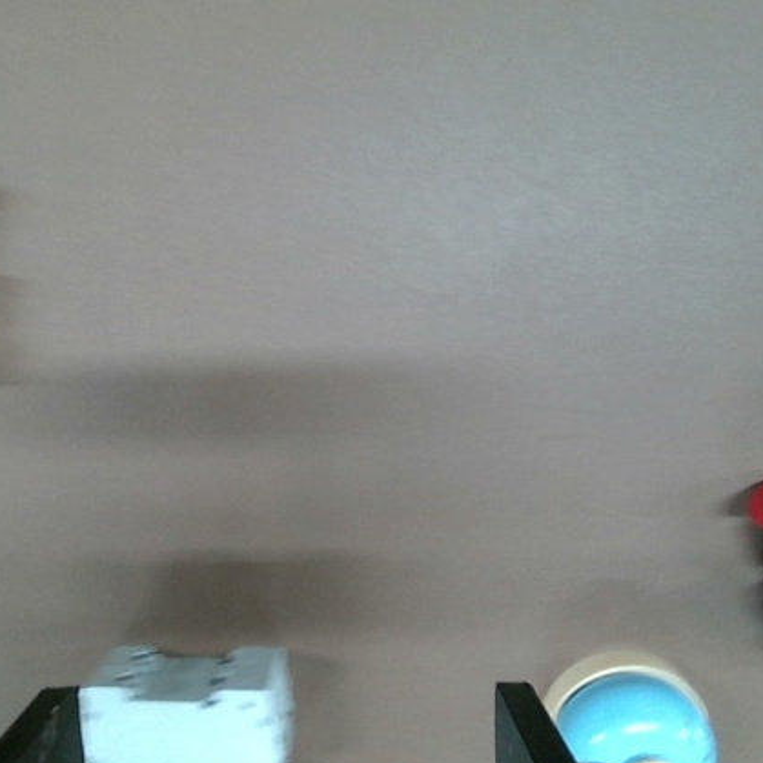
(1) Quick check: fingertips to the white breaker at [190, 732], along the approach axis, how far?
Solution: 0.099 m
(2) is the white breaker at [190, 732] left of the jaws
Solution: yes
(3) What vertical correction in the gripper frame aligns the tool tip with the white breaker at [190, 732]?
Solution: 0.064 m down
